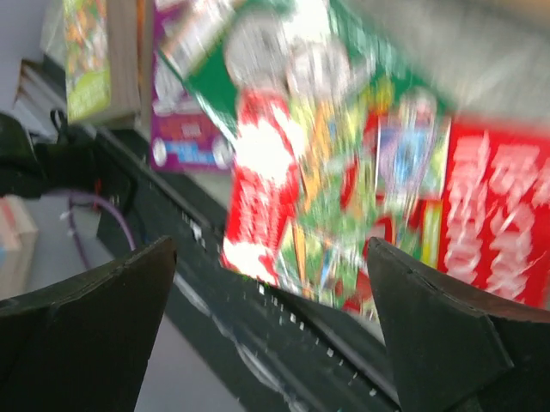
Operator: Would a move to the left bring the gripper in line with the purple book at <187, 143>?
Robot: Yep.
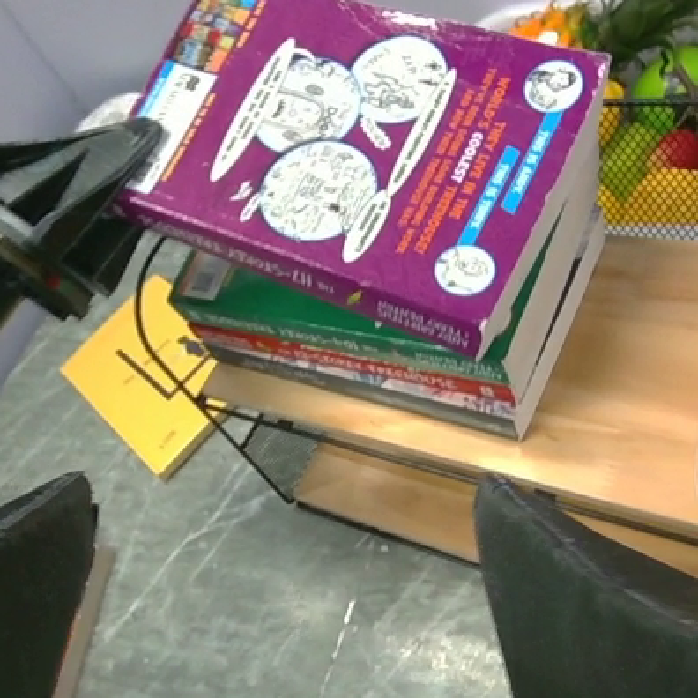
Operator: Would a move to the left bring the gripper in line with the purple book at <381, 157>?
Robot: Nope.
